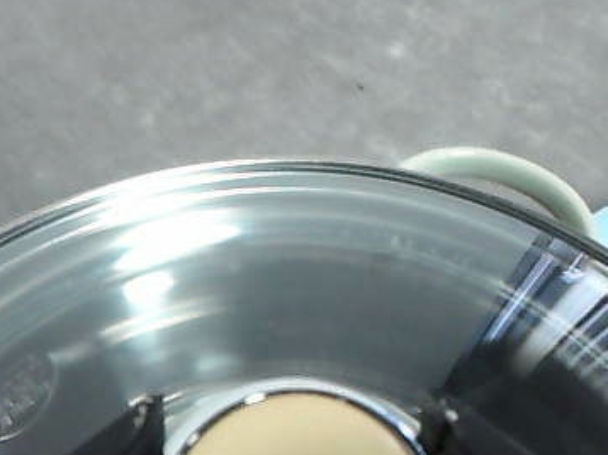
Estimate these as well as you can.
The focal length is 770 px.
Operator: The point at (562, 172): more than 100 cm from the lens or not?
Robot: No
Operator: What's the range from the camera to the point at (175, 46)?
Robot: 47.4 cm
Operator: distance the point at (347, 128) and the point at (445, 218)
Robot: 22.6 cm
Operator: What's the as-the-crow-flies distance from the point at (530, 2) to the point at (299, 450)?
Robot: 46.2 cm
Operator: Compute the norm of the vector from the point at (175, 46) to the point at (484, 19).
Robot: 19.3 cm
